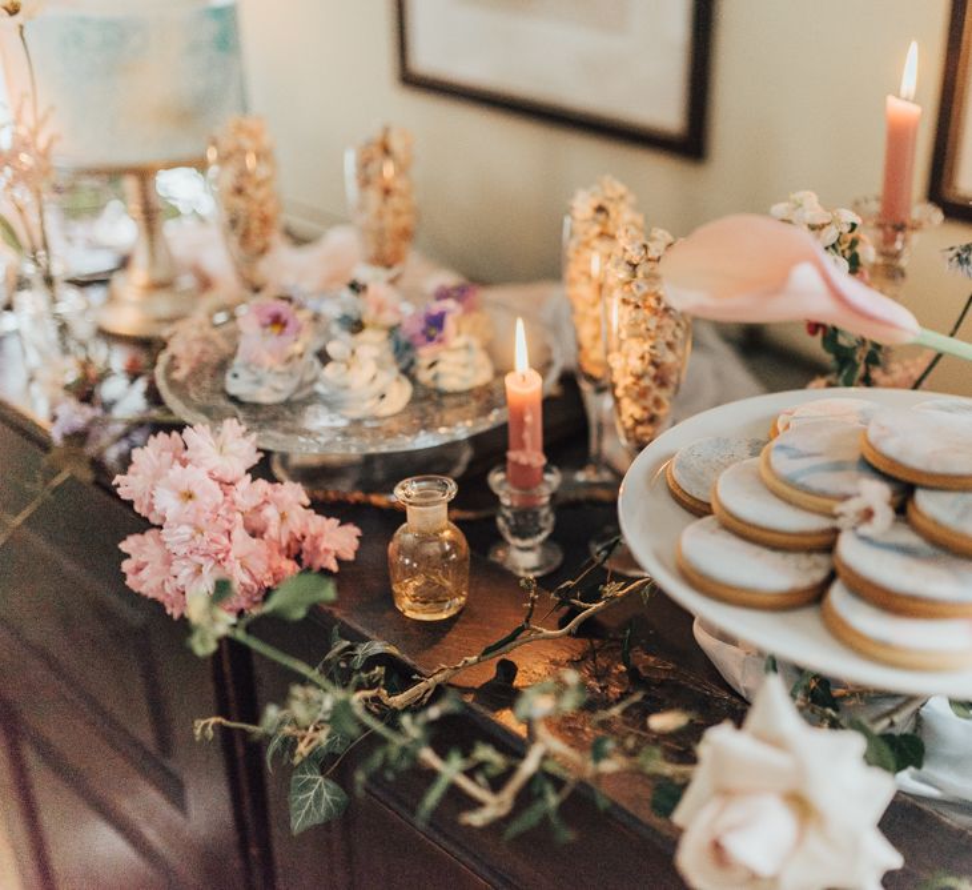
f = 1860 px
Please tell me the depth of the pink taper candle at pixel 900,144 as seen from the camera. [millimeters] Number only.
1067
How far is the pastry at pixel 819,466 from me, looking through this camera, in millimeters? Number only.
885
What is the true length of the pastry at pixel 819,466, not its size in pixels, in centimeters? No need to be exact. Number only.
7
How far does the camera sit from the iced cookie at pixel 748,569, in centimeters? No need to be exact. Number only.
86
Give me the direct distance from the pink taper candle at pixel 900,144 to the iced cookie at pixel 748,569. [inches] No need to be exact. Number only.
13
